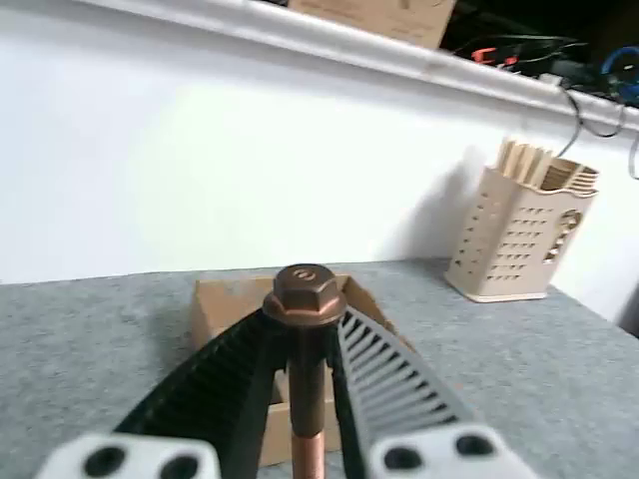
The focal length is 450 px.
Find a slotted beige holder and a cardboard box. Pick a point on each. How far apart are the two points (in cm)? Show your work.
Slotted beige holder: at (517, 234), depth: about 56.5 cm
Cardboard box: at (417, 22), depth: about 53.9 cm
Gap across the image: about 28.4 cm
Depth gap = 56.5 - 53.9 = 2.6 cm
Distance = sqrt(gap across the image^2 + depth gap^2) = sqrt(28.4^2 + 2.6^2) = 28.5 cm
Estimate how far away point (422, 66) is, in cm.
49.9
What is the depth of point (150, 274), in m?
0.483
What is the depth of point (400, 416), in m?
0.083
